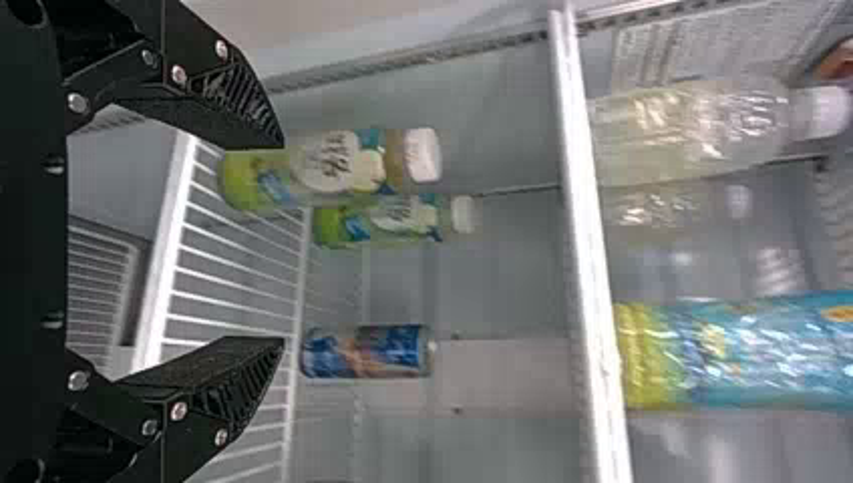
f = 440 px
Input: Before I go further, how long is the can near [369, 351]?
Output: About 13.5cm
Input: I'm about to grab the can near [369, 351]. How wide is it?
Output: About 4.8cm
